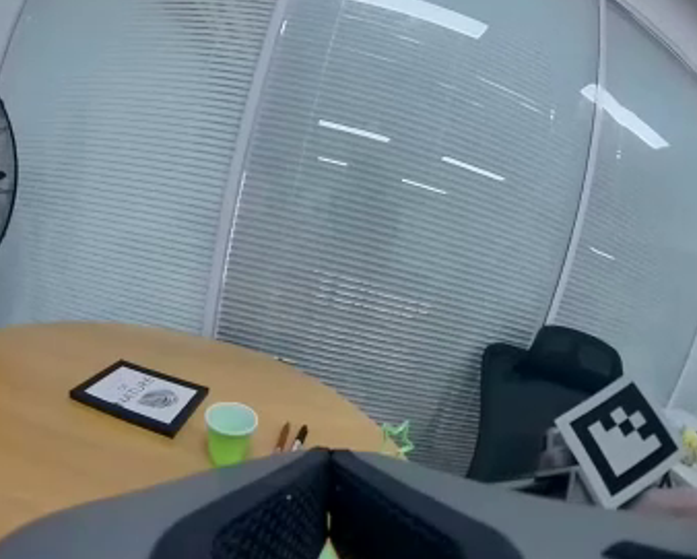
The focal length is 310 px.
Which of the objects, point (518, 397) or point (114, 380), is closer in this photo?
point (114, 380)

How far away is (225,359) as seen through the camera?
0.71 metres

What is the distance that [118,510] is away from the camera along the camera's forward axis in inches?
2.07

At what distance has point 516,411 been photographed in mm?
839

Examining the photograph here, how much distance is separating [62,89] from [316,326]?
117.3cm

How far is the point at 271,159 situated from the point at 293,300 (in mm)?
415

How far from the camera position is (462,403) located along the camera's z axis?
1.02 metres

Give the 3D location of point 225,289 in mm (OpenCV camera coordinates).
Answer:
(-370, 29, 894)

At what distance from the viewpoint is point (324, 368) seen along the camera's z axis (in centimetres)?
95.4

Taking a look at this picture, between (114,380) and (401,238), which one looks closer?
(114,380)

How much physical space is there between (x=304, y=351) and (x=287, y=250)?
12.47 inches

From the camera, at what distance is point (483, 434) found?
831 millimetres

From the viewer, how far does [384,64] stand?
0.83 meters

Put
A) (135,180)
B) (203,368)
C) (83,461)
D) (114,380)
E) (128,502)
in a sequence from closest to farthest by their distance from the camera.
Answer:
1. (128,502)
2. (83,461)
3. (114,380)
4. (203,368)
5. (135,180)

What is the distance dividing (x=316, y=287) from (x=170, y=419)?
1.858 ft

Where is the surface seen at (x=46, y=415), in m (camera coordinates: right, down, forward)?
(-0.453, 0.200, 0.320)

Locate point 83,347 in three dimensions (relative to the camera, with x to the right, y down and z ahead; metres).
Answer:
(-0.573, 0.141, 0.530)

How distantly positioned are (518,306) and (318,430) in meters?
0.79

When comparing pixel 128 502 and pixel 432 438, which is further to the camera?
pixel 432 438

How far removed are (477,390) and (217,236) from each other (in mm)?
990

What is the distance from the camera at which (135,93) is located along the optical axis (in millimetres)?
754

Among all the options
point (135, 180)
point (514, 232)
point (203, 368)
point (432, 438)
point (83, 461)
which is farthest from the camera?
point (432, 438)

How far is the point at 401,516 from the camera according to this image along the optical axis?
0.210 feet
